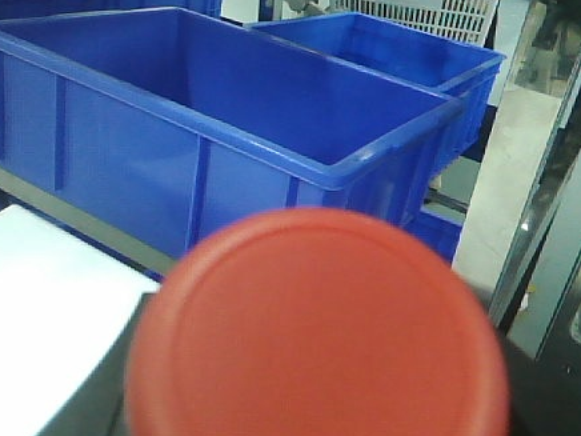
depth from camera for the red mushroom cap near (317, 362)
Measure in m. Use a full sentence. The red mushroom cap near (317, 362) sits 0.074 m from the camera.
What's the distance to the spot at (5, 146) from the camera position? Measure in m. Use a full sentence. The distance from the camera to the spot at (5, 146) is 0.769 m.
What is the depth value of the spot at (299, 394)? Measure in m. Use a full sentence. The spot at (299, 394) has a depth from the camera of 0.072 m.
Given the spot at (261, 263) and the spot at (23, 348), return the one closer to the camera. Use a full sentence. Looking at the spot at (261, 263) and the spot at (23, 348), the camera sits closer to the spot at (261, 263).
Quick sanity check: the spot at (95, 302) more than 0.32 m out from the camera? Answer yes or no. yes
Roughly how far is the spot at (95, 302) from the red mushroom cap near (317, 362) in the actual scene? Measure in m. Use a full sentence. The estimated distance from the red mushroom cap near (317, 362) to the spot at (95, 302) is 0.526 m.
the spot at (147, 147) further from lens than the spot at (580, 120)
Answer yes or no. no
